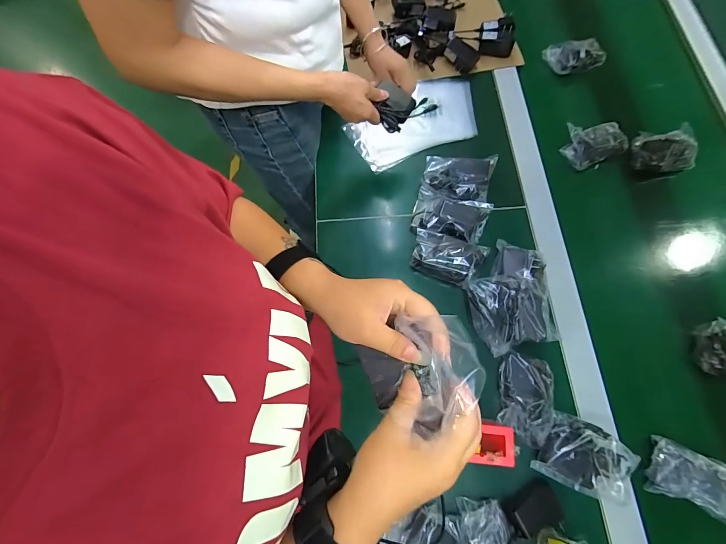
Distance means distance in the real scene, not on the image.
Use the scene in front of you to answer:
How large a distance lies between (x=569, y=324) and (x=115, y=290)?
0.629m

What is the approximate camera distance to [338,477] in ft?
0.911

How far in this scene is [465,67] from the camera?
0.747 m

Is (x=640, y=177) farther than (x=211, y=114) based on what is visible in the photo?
Yes

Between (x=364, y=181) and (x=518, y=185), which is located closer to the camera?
(x=518, y=185)

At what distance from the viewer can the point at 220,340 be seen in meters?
0.203

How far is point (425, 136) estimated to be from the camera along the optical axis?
69.1 cm

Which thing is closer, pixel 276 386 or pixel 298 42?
pixel 276 386

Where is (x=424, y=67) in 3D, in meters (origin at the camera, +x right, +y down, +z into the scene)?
(0.140, -0.468, 0.765)

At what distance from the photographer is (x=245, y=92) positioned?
0.444 metres

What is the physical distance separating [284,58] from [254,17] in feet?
0.262

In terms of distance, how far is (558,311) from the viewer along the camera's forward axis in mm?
586

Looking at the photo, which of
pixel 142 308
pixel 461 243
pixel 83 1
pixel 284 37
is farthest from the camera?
pixel 461 243

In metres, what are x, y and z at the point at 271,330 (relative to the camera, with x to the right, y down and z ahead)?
(-0.064, 0.041, 0.234)

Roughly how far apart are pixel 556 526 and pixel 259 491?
465 mm

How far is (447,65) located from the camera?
0.752 m

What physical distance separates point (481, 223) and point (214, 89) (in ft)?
1.543

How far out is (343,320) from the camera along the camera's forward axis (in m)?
0.283

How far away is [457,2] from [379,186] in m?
0.482

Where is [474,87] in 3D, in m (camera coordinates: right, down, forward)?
(0.253, -0.419, 0.761)

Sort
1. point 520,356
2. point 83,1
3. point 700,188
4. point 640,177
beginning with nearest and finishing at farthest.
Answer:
point 83,1 → point 520,356 → point 640,177 → point 700,188

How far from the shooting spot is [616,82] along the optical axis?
75.9cm

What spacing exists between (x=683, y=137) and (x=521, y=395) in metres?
0.581
